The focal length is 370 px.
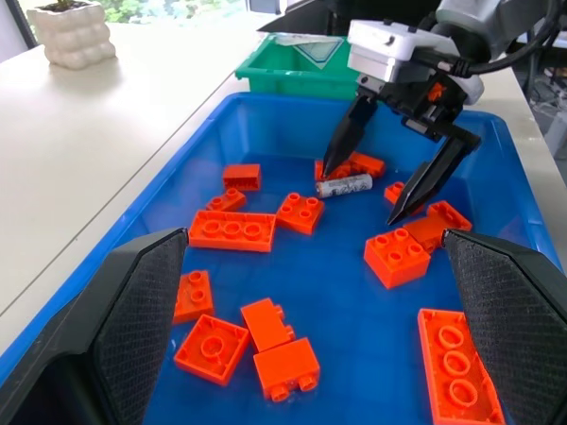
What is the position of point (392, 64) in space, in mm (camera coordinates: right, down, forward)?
(60, -81, 205)

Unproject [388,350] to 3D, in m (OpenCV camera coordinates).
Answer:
(0.058, 0.077, 0.205)

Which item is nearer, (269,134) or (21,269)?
(21,269)

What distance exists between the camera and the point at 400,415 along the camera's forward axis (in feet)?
0.589

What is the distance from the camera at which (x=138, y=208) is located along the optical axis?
21.6cm

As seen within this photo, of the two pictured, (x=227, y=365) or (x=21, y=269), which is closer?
(x=227, y=365)

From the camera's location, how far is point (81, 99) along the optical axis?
0.492m

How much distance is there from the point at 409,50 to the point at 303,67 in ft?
0.854

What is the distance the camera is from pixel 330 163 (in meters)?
0.299

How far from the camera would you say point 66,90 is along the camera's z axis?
0.516 meters

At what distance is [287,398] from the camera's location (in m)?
0.187

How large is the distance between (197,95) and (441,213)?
0.350 metres

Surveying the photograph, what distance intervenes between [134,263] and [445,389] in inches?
6.66

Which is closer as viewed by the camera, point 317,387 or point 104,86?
point 317,387

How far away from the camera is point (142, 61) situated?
23.15 inches

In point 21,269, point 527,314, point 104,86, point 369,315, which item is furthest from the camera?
point 104,86

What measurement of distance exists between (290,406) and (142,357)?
0.448ft

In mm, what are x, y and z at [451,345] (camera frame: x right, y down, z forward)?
(87, 69, 192)

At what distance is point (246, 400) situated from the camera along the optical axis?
186 mm

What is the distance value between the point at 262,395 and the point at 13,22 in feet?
3.015

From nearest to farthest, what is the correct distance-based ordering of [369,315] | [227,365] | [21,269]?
1. [227,365]
2. [369,315]
3. [21,269]

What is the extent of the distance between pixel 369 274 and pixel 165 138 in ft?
0.876

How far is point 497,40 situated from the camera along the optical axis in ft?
0.781
